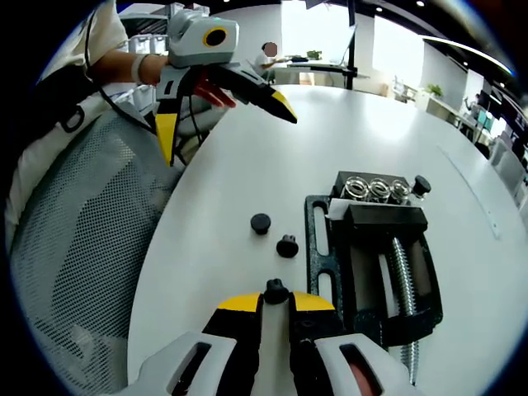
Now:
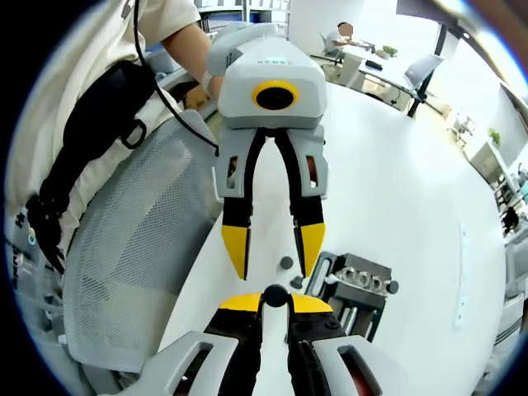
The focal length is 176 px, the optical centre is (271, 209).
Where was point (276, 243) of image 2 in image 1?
[241, 209]
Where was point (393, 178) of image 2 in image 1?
[352, 125]
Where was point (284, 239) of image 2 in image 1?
[250, 202]
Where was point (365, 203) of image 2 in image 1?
[334, 146]
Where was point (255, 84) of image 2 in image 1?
moved
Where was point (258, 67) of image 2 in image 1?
moved
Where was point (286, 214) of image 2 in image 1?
[245, 177]
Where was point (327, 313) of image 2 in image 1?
on the gripper
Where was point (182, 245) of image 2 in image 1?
[130, 255]
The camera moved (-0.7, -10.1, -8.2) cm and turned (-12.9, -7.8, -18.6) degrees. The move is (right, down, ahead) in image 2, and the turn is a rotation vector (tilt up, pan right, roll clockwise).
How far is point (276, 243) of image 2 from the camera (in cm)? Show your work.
Match in image 1: (241, 209)
Lens distortion: small
Corrected for the turn = (241, 209) rotated by (12.9, 7.8, 18.6) degrees = (272, 164)
Shift in y = 164 - 243 = -79 px
Pixels from centre = 164 - 209 = -45 px
Depth = (focal length × move down - pixels from centre × move ahead) / shift = (176 × (-10.1) - (-45) × (-8.2)) / (-79) = (-1777.6 - 369) / (-79) = -2146.6 / (-79) = 27.2 cm
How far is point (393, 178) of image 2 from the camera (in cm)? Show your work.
Match in image 1: (352, 125)
Lens distortion: too large to triangulate
Depth ≈ 32.9 cm
